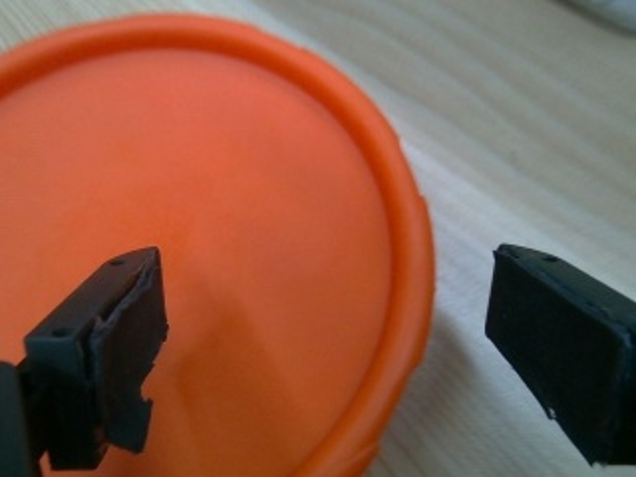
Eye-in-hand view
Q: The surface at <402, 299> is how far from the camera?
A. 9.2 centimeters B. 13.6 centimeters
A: A
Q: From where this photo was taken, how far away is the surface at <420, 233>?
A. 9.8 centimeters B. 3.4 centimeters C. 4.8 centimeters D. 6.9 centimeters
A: A
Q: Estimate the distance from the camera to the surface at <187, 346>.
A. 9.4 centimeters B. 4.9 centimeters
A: A
